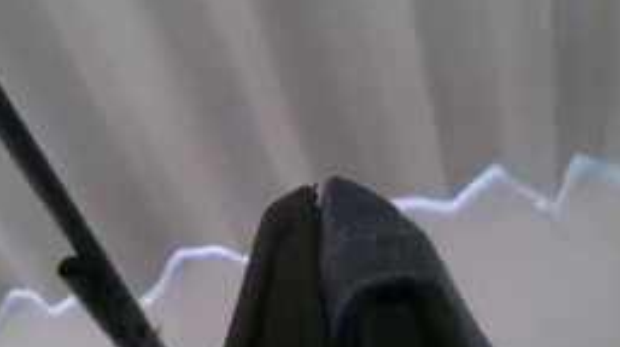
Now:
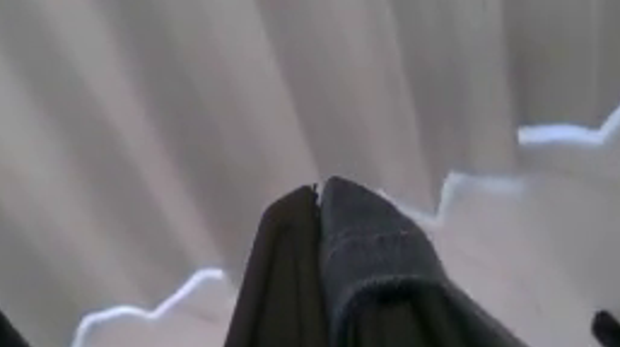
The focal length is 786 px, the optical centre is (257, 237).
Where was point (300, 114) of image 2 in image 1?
[429, 75]
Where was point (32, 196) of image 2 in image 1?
[143, 125]
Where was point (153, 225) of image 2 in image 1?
[258, 170]
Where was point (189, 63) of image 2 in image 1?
[321, 8]
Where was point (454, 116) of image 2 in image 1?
[594, 98]
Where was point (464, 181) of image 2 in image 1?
[590, 167]
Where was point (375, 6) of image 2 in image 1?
out of view
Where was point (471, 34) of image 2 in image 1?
out of view
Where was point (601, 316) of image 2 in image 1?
out of view
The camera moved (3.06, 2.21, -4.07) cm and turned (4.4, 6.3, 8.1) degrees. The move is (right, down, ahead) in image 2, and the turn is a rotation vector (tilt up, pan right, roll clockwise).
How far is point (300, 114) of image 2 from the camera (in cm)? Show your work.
Same point in image 1: (429, 75)
Lens distortion: small
Without the rotation = (429, 75) rotated by (-4.4, -6.3, -8.1) degrees = (319, 123)
Shift in x = 319 − 300 = 19 px
Pixels from centre = 319 − 257 = 62 px
Depth = (focal length × move right − pixels from centre × move ahead) / shift = (786 × 3.06 − 62 × (-4.07)) / 19 = (2405.16 − (-252.34)) / 19 = 2657.5 / 19 = 139.9 cm
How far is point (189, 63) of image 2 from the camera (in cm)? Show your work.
Same point in image 1: (321, 8)
Lens distortion: small
Without the rotation = (321, 8) rotated by (-4.4, -6.3, -8.1) degrees = (206, 72)
Shift in x = 206 − 189 = 17 px
Pixels from centre = 206 − 257 = -51 px
Depth = (focal length × move right − pixels from centre × move ahead) / shift = (786 × 3.06 − (-51) × (-4.07)) / 17 = (2405.16 − 207.57) / 17 = 2197.59 / 17 = 129.3 cm
